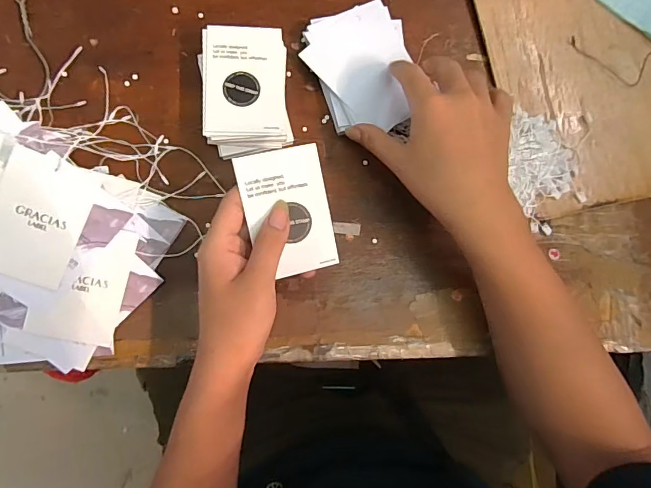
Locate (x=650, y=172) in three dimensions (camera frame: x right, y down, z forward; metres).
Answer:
(0.300, -0.066, 0.404)

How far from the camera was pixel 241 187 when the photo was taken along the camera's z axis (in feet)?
0.998

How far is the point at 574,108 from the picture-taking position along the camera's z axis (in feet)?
1.329

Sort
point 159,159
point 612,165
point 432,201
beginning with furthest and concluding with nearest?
point 612,165
point 159,159
point 432,201

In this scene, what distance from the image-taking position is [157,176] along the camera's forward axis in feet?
1.187

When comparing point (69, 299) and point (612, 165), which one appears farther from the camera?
point (612, 165)

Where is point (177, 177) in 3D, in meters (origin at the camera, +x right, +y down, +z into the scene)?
(-0.123, -0.056, 0.365)

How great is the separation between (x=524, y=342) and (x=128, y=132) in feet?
1.172

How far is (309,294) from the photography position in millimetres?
366

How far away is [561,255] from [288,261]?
249 millimetres

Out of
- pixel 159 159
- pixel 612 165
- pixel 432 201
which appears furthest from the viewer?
pixel 612 165

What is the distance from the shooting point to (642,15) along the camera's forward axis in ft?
1.383

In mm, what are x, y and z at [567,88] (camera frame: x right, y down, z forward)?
(226, -145, 408)

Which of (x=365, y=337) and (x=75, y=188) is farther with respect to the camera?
(x=365, y=337)

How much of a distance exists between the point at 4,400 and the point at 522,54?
121.6 centimetres

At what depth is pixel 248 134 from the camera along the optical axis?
1.156ft

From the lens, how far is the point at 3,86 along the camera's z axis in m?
0.359

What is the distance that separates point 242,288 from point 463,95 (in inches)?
8.18

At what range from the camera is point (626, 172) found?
40.2cm

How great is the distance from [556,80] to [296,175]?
0.898ft

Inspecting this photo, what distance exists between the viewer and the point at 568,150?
1.295 feet

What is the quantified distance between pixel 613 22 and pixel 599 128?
0.111 meters

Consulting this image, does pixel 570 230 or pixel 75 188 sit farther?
pixel 570 230
